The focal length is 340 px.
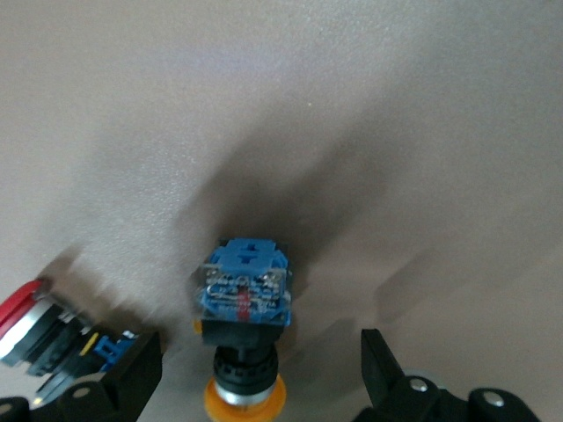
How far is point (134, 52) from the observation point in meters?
0.125

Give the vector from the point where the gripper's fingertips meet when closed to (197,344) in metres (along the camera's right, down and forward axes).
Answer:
(-0.034, 0.009, 0.013)

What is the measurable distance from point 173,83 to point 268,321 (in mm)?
97

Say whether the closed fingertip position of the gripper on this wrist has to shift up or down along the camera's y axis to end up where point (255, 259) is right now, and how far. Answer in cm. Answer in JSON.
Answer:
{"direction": "up", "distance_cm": 4.1}

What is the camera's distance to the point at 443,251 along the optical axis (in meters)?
0.147

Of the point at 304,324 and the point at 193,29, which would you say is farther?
the point at 304,324

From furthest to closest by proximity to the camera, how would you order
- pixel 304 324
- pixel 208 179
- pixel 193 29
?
pixel 304 324 > pixel 208 179 > pixel 193 29

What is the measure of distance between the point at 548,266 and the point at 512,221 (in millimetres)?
29

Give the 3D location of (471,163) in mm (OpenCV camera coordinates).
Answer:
(74, -19, 133)

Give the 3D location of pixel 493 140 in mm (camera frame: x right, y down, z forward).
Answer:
(80, -28, 129)

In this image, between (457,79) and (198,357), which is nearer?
(457,79)

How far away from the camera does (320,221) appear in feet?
0.479

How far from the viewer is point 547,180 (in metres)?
0.133

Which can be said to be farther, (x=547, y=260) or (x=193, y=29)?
(x=547, y=260)

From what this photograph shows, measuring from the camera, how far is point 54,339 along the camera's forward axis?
15.0 cm

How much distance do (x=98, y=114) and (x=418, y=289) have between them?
15.6cm

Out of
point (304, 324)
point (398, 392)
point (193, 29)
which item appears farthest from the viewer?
point (304, 324)

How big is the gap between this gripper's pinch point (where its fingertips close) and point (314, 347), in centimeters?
2.9

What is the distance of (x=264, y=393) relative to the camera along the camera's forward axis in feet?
0.468

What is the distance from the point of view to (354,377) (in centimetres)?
17.8

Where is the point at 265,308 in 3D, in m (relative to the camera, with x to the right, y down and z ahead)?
(-0.007, 0.035, 0.126)

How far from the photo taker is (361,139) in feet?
0.434

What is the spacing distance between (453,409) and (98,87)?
0.165m

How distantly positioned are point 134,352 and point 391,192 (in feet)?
0.389

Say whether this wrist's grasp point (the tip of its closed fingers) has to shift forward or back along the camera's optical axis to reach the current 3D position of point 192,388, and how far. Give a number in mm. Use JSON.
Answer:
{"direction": "forward", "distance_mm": 25}

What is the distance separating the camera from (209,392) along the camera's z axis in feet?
0.502

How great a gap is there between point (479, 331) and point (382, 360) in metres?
0.073
